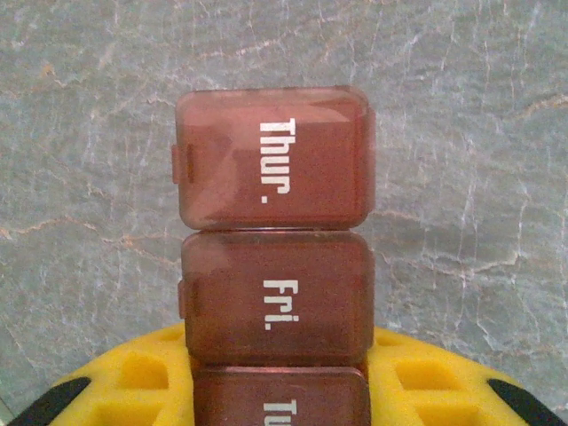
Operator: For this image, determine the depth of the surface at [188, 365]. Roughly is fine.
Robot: roughly 7 cm
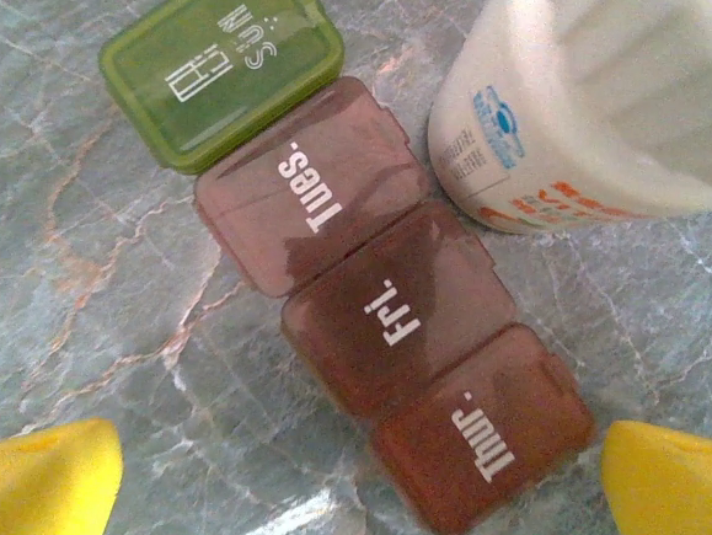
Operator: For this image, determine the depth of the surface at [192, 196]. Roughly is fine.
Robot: roughly 11 cm
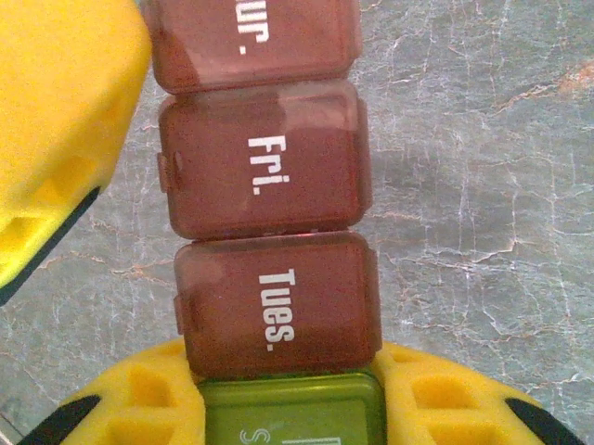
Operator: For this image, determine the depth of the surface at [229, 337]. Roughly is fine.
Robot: roughly 7 cm
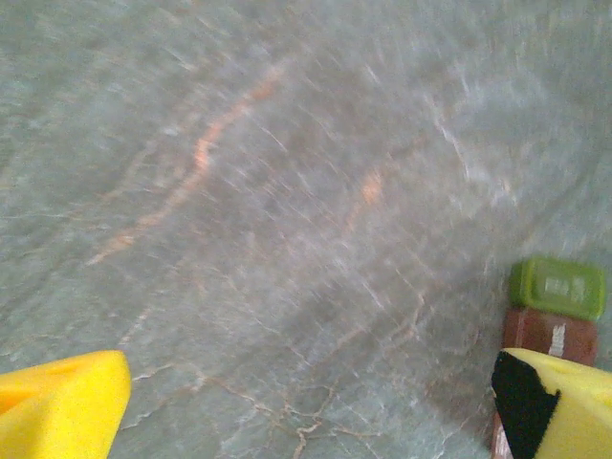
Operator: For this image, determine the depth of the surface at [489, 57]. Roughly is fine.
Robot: roughly 25 cm
